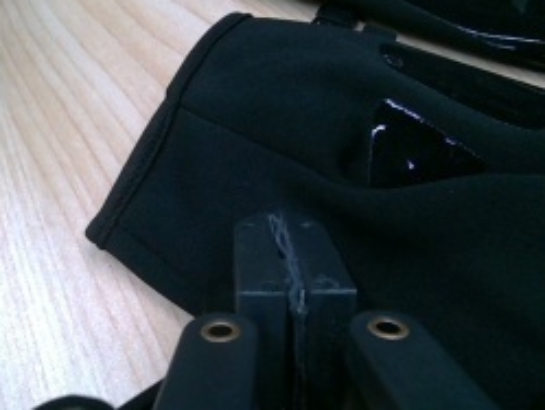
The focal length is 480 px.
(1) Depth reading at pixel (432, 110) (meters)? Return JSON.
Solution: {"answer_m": 0.117}
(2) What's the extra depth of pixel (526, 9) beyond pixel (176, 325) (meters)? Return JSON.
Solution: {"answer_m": 0.057}
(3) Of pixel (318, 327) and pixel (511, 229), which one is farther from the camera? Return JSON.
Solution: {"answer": "pixel (511, 229)"}
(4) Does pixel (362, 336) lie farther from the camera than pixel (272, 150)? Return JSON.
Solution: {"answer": false}
